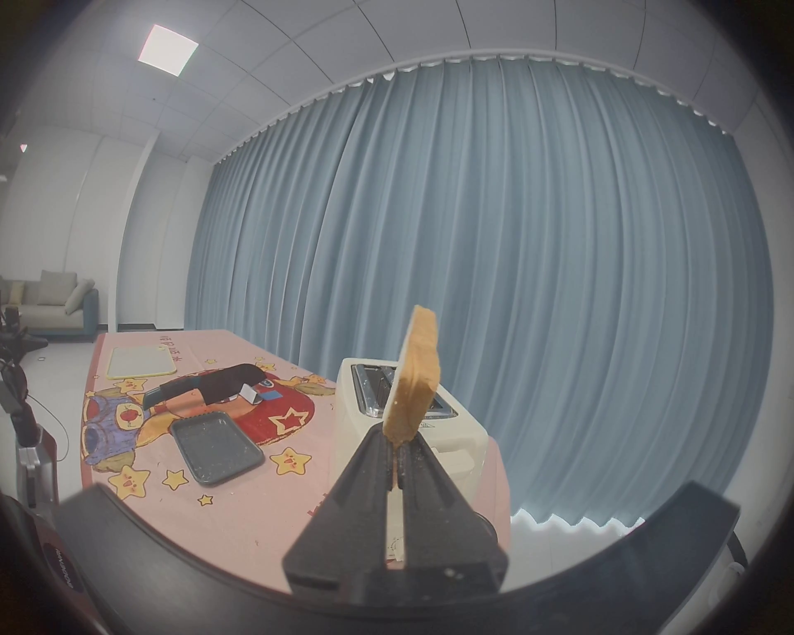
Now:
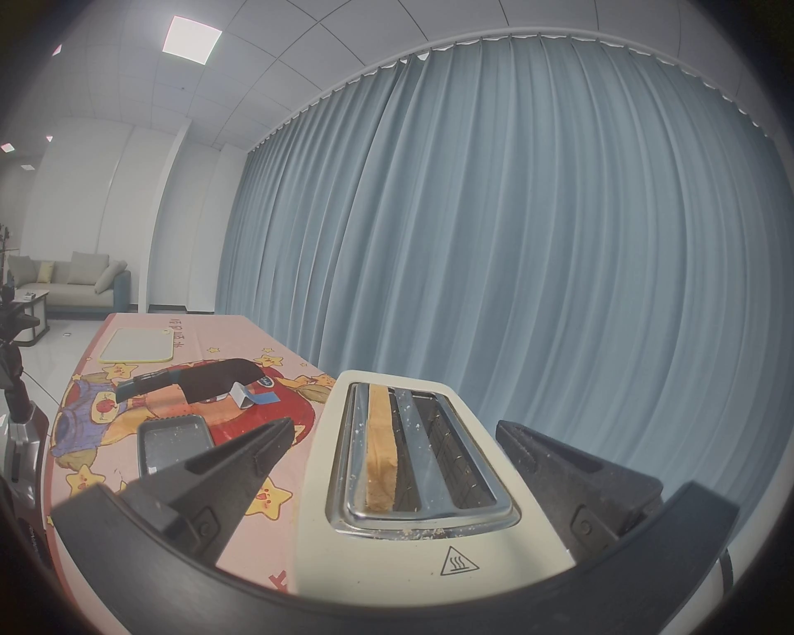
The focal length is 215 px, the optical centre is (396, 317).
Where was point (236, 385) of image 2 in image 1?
[245, 386]
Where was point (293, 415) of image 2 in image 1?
[297, 405]
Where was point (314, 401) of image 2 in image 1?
[311, 394]
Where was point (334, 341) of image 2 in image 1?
[312, 349]
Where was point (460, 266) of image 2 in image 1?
[423, 274]
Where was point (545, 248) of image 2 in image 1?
[495, 255]
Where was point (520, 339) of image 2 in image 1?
[478, 333]
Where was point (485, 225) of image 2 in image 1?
[443, 237]
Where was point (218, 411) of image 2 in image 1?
[235, 408]
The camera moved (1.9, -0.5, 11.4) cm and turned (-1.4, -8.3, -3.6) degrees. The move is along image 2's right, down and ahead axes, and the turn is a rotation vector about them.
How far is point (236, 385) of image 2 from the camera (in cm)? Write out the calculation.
Match in image 1: (245, 386)
Lens distortion: too large to triangulate
Estimated depth: about 32.9 cm
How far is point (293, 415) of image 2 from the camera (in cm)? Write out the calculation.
Match in image 1: (297, 405)
Lens distortion: too large to triangulate
Estimated depth: about 34.1 cm
